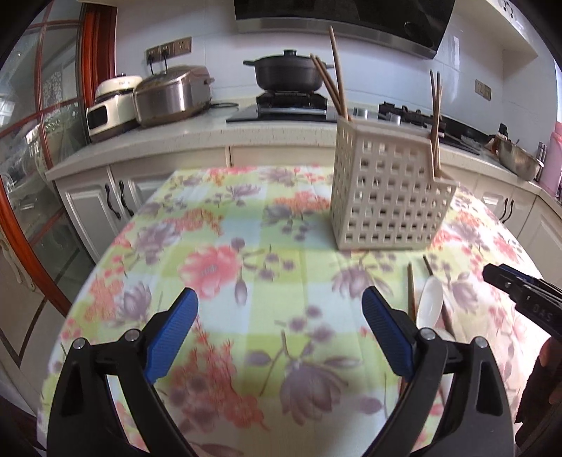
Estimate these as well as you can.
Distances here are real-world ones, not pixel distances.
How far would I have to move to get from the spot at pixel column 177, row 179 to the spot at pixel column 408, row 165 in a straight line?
447 millimetres
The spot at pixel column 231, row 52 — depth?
717 millimetres
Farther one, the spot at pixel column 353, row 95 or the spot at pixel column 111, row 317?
the spot at pixel column 353, row 95
